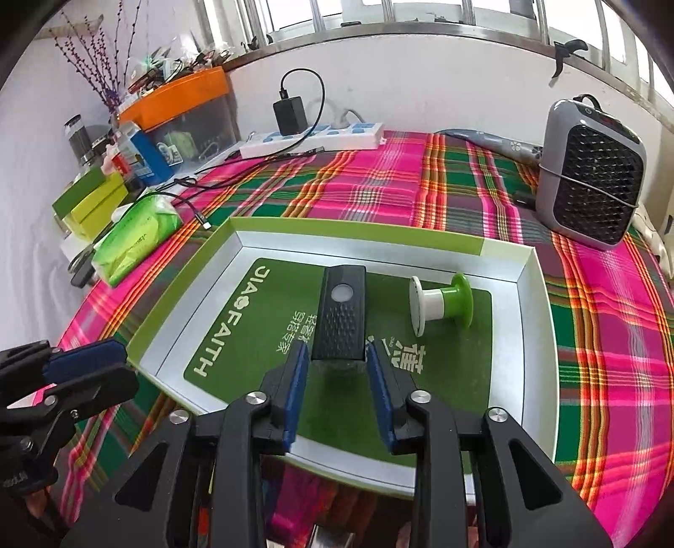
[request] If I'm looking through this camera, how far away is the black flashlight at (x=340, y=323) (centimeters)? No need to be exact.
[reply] 13 centimeters
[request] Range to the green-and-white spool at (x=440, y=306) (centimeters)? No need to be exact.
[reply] 13 centimeters
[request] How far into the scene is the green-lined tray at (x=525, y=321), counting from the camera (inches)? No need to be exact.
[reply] 5 inches
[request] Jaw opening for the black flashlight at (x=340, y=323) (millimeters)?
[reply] 25 millimeters
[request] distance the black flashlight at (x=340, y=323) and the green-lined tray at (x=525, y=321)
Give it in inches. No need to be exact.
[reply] 5 inches
